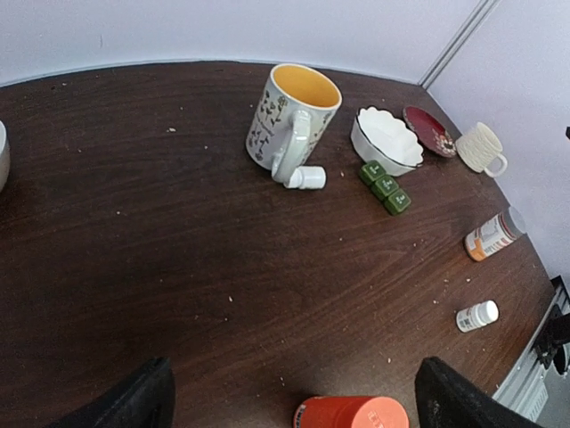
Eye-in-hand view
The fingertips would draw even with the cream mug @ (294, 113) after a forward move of 26.0 cm.
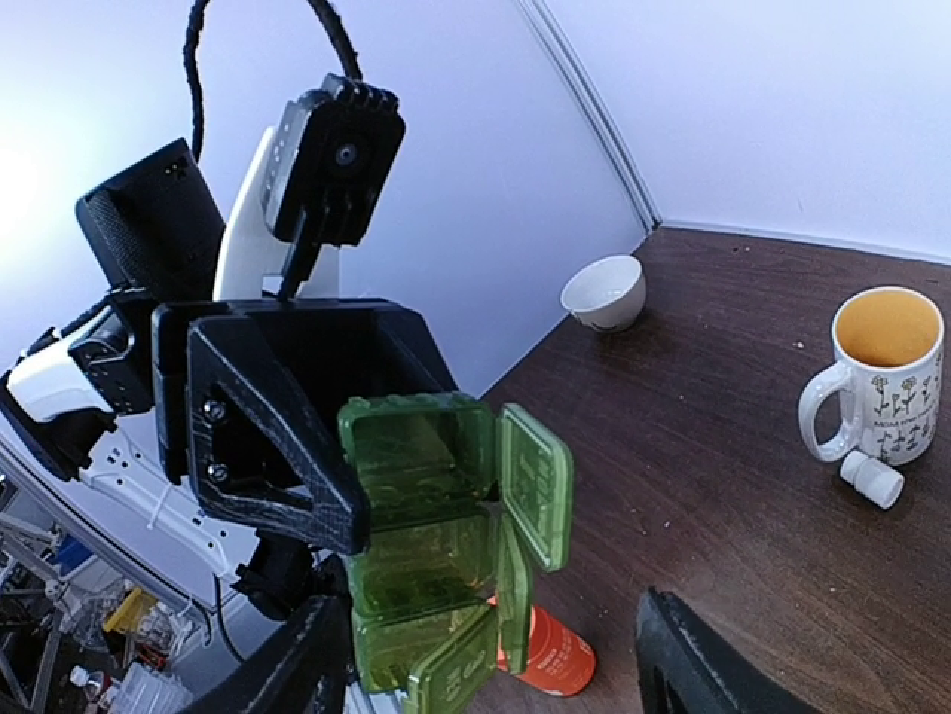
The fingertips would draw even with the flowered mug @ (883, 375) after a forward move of 17.0 cm.
